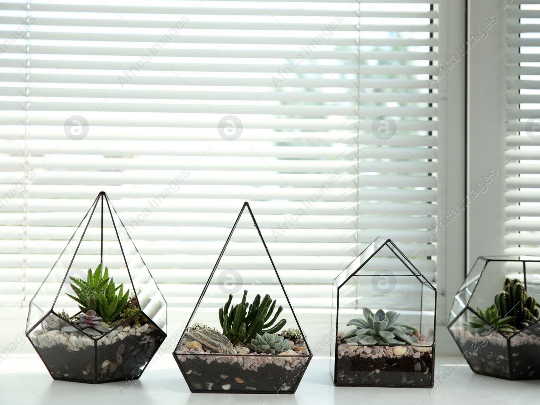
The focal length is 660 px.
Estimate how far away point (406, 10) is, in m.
1.046
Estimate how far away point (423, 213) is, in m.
1.034
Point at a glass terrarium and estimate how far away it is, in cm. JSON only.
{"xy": [98, 304], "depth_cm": 85.2}
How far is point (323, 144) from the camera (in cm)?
104.4
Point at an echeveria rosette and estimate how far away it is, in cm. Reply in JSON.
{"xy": [380, 330], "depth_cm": 85.5}
